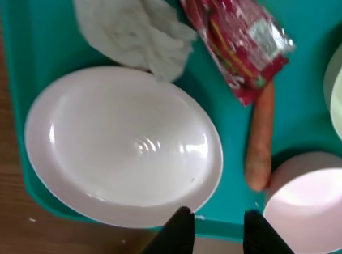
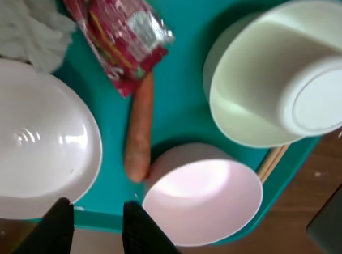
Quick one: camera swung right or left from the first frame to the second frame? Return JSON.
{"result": "right"}
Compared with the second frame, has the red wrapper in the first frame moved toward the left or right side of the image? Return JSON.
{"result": "right"}
